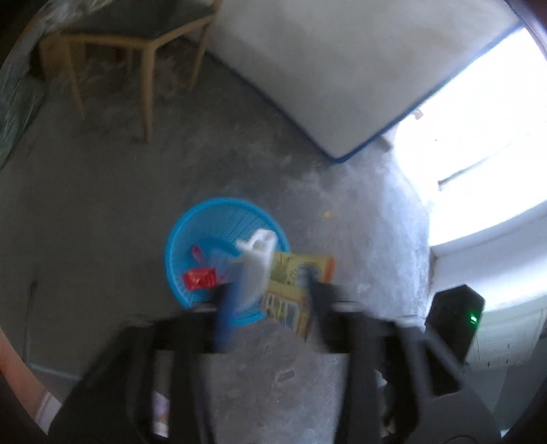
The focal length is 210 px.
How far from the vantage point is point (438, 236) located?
1263 millimetres

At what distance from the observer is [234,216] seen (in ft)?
1.55

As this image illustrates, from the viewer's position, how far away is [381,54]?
50.8cm

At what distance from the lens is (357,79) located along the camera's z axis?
0.63 meters

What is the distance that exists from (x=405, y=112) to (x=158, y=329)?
89.3 cm

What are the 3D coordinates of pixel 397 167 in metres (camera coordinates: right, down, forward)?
(0.873, -0.358, 1.294)

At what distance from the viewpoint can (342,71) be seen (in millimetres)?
634

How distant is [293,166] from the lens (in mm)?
831

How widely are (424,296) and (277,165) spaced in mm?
1191

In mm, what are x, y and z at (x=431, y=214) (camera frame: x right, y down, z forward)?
(1289, -25, 1387)

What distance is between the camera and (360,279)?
80.3 centimetres

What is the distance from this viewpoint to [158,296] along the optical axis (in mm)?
479

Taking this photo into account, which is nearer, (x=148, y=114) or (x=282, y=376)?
(x=148, y=114)

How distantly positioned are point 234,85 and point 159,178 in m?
0.60

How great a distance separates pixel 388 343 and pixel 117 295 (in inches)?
24.28

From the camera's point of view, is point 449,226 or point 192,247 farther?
point 449,226

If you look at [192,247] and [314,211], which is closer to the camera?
[192,247]
